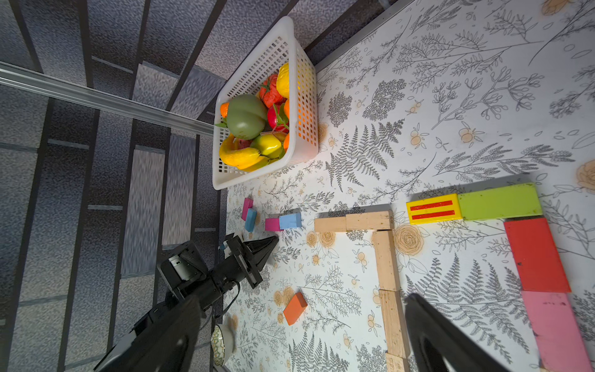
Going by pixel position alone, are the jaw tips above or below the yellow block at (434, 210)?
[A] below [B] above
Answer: [A] below
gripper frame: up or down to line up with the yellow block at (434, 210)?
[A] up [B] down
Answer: [B] down
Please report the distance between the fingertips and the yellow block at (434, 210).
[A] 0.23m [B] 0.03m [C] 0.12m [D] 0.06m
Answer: [A] 0.23m
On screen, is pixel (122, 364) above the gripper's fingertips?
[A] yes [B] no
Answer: [B] no
